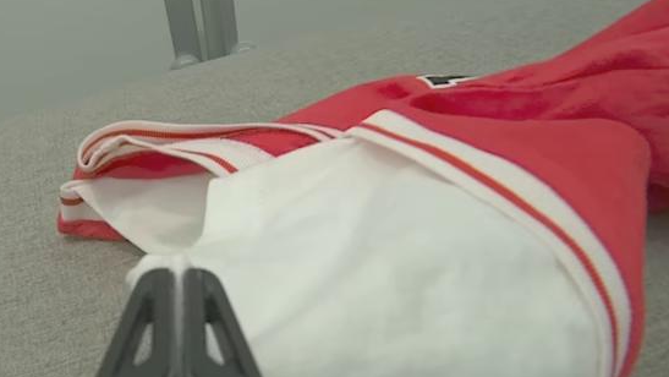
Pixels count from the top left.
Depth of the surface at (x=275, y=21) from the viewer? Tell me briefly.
Maybe 74.9 cm.
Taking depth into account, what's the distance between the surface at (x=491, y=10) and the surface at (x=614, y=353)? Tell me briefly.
~31.8 cm
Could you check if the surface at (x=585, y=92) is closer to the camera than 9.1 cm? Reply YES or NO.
NO
